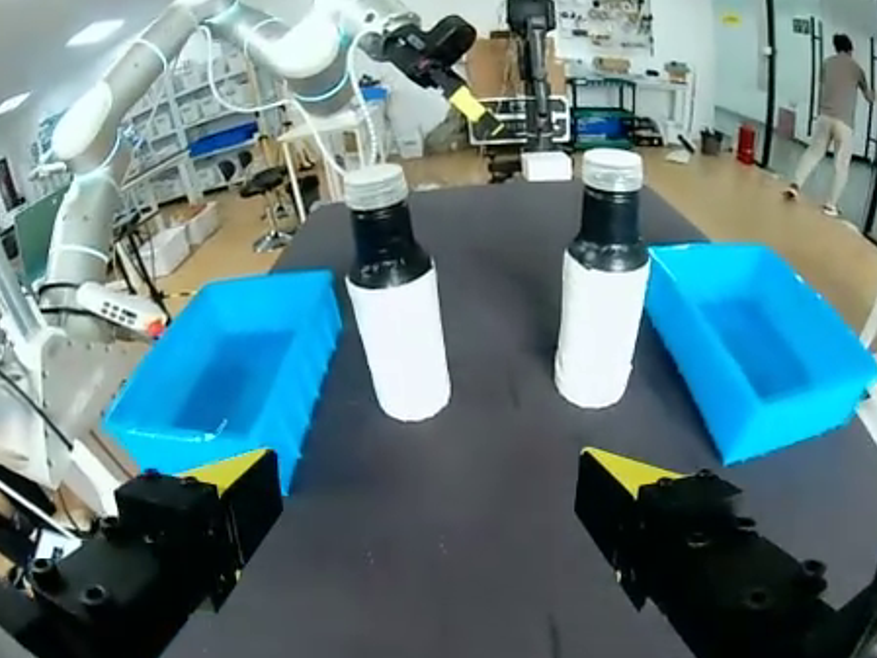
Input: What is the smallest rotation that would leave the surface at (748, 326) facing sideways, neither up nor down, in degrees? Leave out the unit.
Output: 88
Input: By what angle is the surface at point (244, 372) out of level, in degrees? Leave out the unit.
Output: 1
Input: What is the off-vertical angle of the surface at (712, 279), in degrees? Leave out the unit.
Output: 5
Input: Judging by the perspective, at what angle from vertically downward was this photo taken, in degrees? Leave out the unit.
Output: 53
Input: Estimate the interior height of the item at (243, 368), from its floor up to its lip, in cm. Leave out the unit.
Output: 7.0
